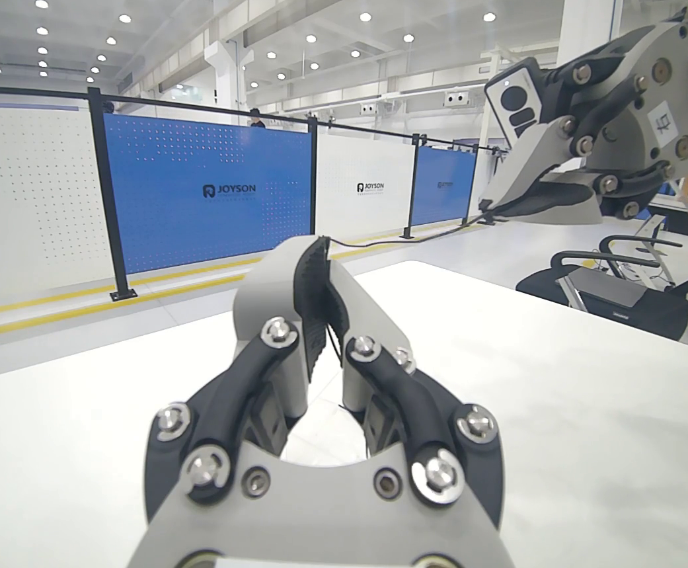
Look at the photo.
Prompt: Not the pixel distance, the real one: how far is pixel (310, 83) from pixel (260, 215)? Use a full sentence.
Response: The segment joining pixel (310, 83) and pixel (260, 215) has a length of 4.95 metres.

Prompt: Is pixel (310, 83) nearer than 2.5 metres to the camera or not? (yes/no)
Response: No.

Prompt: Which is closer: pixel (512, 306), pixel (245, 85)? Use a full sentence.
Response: Of pixel (512, 306) and pixel (245, 85), the lower depth value goes to pixel (512, 306).

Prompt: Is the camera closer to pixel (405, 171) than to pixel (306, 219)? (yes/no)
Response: No.

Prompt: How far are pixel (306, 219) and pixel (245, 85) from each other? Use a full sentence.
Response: The Euclidean distance from pixel (306, 219) to pixel (245, 85) measures 5.04 metres.

